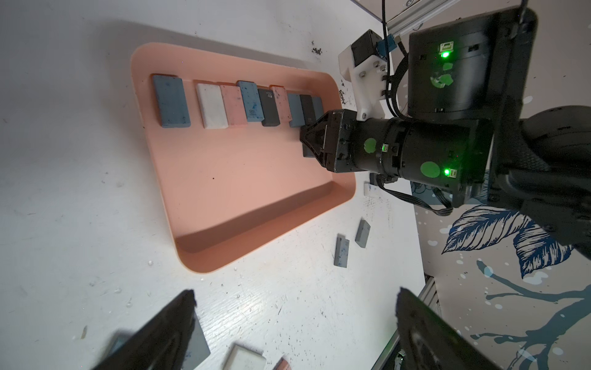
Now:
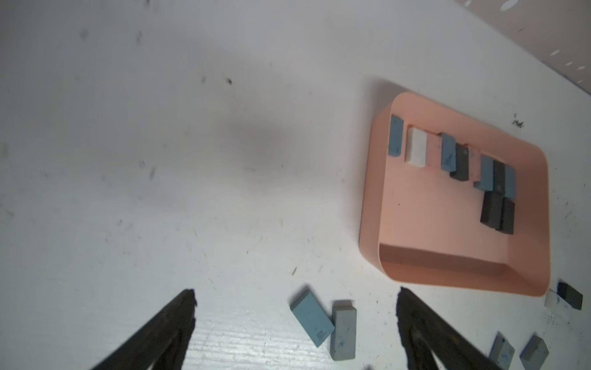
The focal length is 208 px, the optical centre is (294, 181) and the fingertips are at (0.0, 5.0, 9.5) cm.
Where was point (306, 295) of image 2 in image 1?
[116, 344]
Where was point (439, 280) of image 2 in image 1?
[283, 229]
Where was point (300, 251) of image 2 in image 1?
[83, 304]
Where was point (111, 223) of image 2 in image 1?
out of view
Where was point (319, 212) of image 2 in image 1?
[93, 241]
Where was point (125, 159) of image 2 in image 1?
out of view
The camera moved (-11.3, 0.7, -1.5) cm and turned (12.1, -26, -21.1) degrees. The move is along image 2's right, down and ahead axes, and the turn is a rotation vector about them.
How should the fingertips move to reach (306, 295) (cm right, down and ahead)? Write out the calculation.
Same point in image 1: (116, 344)
Lens distortion: small
Without the rotation = (116, 344) rotated by (-12.1, 26, 21.1) degrees = (183, 311)
Parallax in x = 183 - 306 = -123 px
Pixels from centre = 183 - 294 = -111 px
Depth = (focal length × move right - pixels from centre × move ahead) / parallax = (208 × (-11.3) - (-111) × (-1.5)) / (-123) = (-2350.4 - 166.5) / (-123) = -2516.9 / (-123) = 20.5 cm
Right of the camera ≈ 1.2 cm
Down from the camera ≈ 10.6 cm
From the fingertips = (right, down, depth) - fingertips = (1.2, 10.6, 20.5) - (0.0, 5.0, 9.5) = (1.2, 5.6, 11.0) cm
Between the fingers? no
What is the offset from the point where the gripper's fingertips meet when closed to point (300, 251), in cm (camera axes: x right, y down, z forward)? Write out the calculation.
Same point in image 1: (83, 304)
Lens distortion: small
Without the rotation = (83, 304) rotated by (-12.1, 26, 21.1) degrees = (182, 265)
Parallax in x = 182 - 300 = -118 px
Pixels from centre = 182 - 294 = -112 px
Depth = (focal length × move right - pixels from centre × move ahead) / parallax = (208 × (-11.3) - (-112) × (-1.5)) / (-118) = (-2350.4 - 168) / (-118) = -2518.4 / (-118) = 21.3 cm
Right of the camera ≈ 0.7 cm
Down from the camera ≈ 6.8 cm
From the fingertips = (right, down, depth) - fingertips = (0.7, 6.8, 21.3) - (0.0, 5.0, 9.5) = (0.7, 1.8, 11.8) cm
Between the fingers? no
